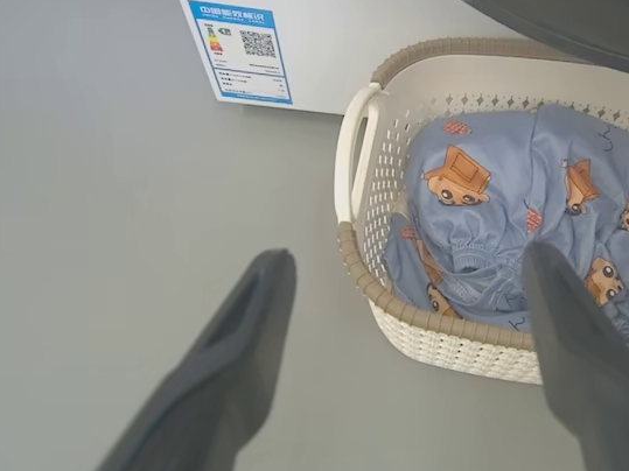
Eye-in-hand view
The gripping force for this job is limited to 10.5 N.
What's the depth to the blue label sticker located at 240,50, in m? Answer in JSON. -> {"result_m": 0.476}
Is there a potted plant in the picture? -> No, there is no potted plant in view.
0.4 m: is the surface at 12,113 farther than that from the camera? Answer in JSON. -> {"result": true}
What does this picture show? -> A white woven basket with a tan rim holds blue cloth printed with cartoon bears, beside a white surface bearing a blue and white label, with two dark gripper fingers in the foreground.
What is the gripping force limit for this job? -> 10.5 N
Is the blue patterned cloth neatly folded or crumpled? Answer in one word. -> Crumpled
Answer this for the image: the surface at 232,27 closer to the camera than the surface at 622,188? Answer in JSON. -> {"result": false}
